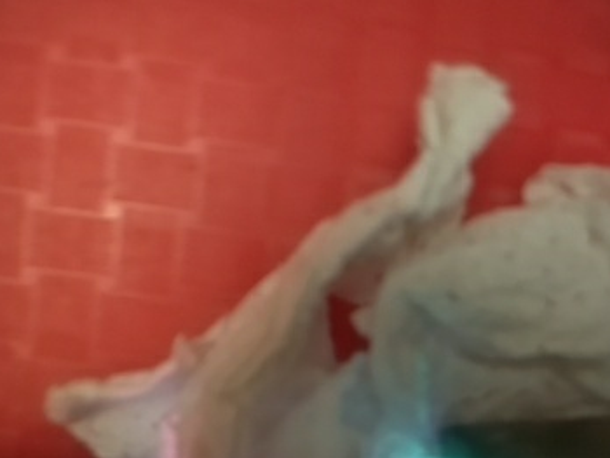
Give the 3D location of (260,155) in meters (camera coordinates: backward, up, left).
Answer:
(-0.065, 0.008, 0.005)

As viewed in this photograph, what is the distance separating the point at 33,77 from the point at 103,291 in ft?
0.080

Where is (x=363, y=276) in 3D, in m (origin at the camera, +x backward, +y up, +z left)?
(-0.061, -0.005, -0.006)

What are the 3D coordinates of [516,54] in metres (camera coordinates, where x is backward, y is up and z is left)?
(-0.071, 0.021, -0.025)

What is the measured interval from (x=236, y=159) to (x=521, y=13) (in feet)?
0.127

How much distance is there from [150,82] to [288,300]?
0.093ft

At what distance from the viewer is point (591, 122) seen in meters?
0.071

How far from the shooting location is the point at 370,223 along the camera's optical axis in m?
0.061

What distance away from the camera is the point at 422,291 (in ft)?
0.198

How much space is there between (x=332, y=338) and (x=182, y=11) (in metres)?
0.040

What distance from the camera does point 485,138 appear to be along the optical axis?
6.8 centimetres

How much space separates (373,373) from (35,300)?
1.46 inches

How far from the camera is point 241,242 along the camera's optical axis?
0.210 feet

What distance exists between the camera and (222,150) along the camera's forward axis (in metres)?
0.065

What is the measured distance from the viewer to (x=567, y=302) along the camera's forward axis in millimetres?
62

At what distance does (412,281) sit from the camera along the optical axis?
6.1 cm

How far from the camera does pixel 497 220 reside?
64 millimetres

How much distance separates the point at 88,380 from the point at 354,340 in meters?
0.029
